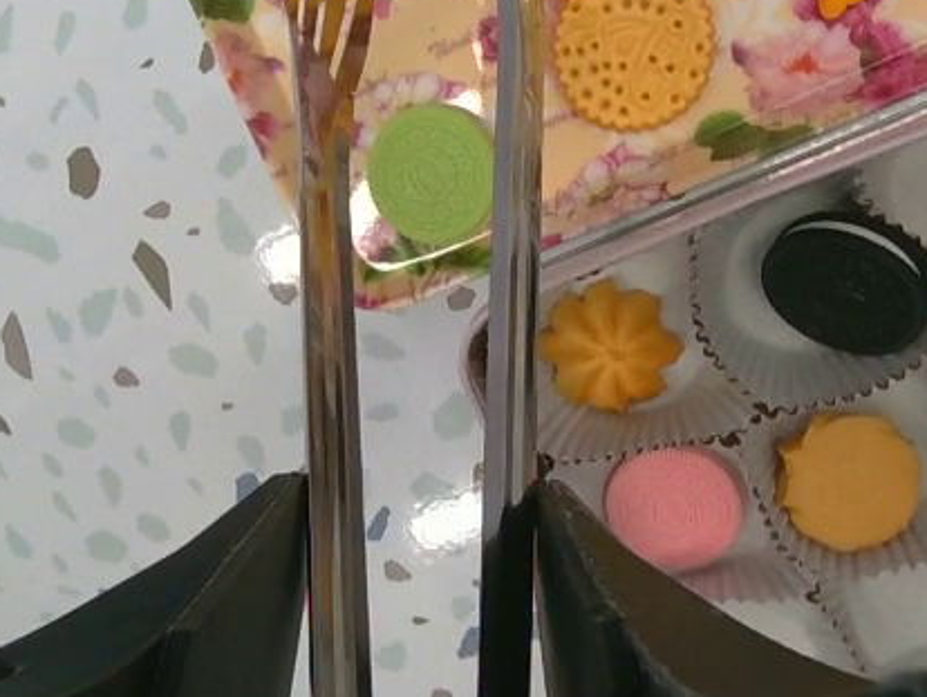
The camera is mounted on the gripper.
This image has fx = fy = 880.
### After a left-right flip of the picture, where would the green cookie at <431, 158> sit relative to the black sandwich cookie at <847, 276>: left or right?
right

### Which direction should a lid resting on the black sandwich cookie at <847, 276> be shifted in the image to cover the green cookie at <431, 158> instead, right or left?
left

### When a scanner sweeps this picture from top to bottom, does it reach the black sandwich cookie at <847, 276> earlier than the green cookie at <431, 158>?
no

